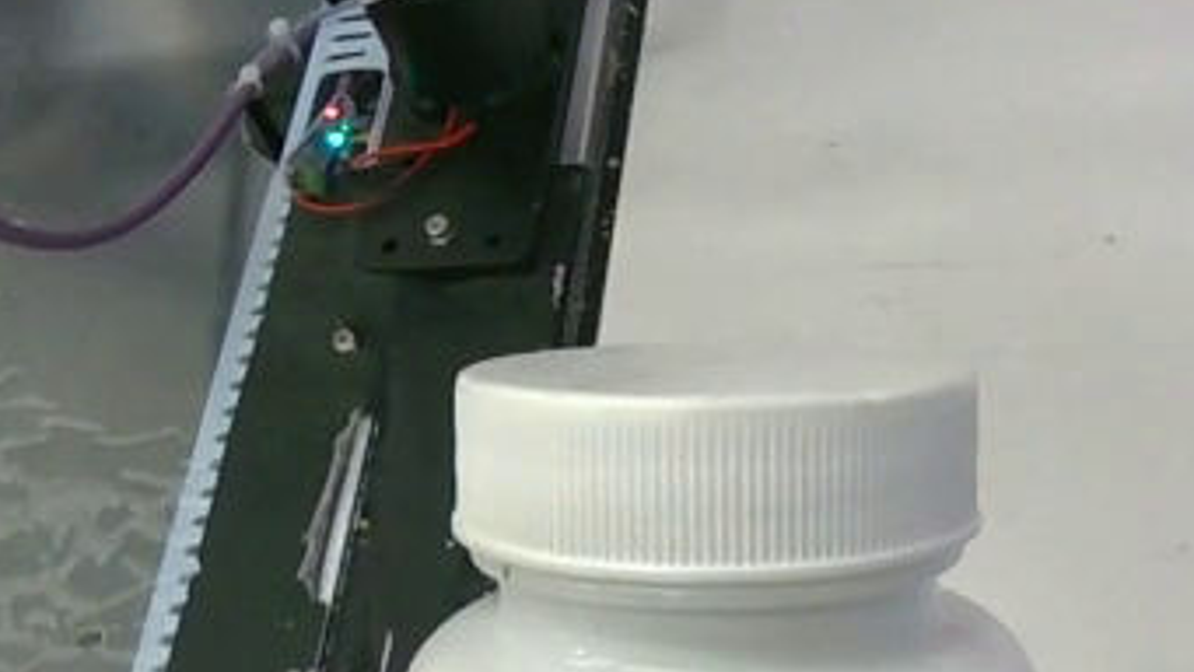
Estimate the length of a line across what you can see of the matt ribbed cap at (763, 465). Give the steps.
Physical size ≈ 3.5 cm
Edge pixels: (460, 465), (975, 465)
Size in pixels = 975 − 460 = 515 px
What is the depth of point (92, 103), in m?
0.577
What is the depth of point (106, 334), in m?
0.512
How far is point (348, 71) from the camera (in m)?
0.557
